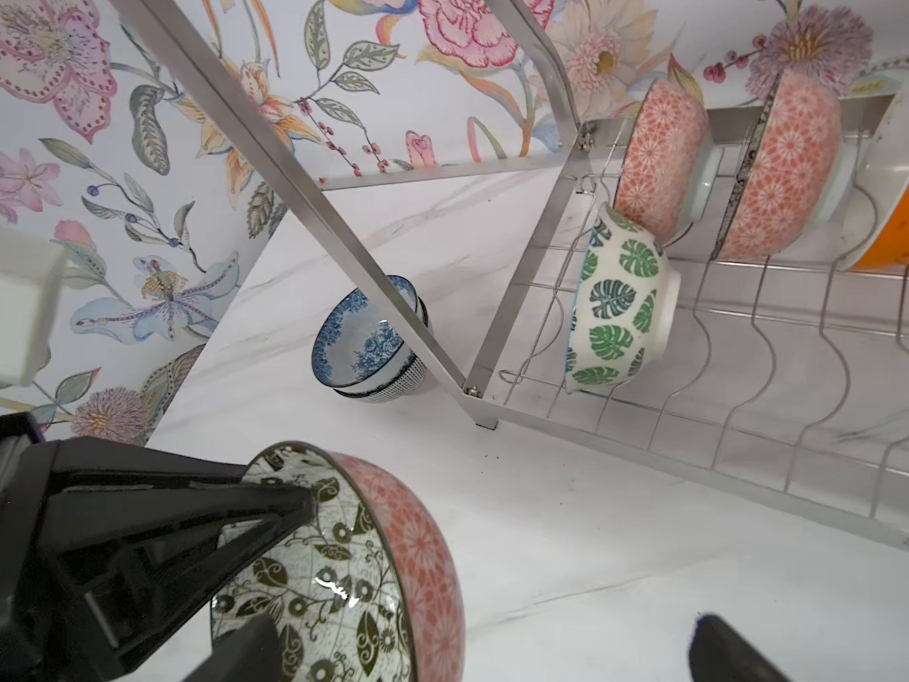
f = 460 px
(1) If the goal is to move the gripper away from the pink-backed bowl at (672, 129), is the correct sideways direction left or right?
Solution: Left
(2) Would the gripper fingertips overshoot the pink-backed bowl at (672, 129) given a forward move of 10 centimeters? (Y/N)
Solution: N
